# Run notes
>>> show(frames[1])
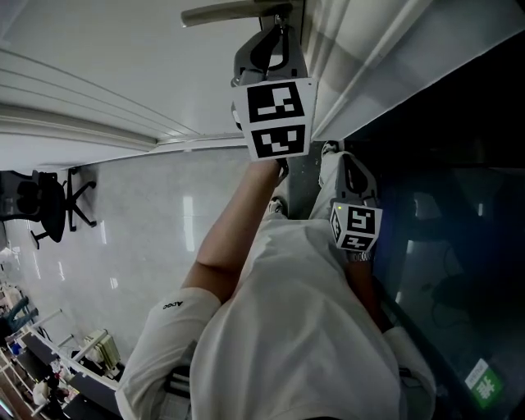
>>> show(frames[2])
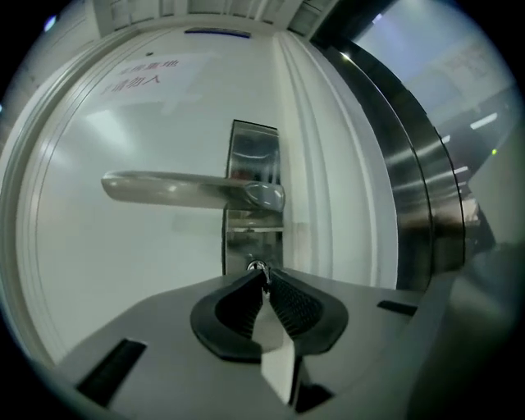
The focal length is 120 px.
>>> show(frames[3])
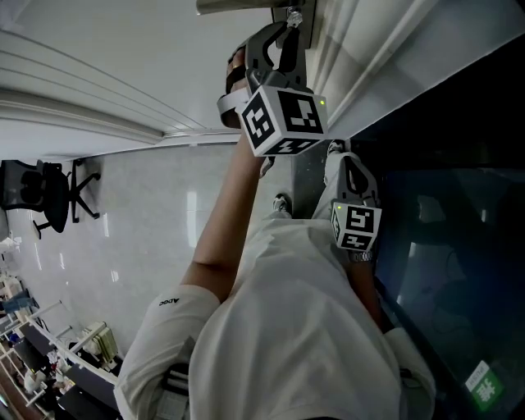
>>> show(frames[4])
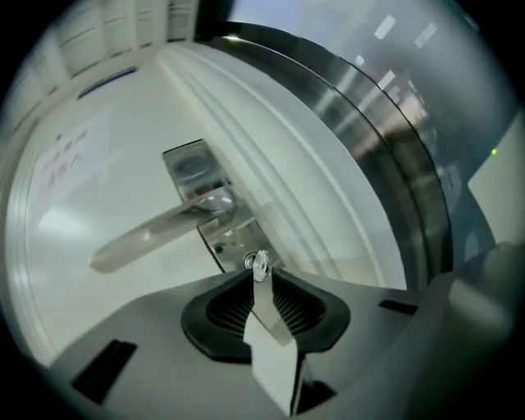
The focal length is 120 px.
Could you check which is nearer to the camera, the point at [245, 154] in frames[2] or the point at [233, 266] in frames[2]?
point at [233, 266] in frames[2]
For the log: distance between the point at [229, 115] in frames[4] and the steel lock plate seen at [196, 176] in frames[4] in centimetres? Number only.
10.9
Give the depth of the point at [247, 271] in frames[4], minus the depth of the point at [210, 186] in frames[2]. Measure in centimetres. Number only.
3.6
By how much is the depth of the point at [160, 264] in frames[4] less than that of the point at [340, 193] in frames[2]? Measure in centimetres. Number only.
3.3
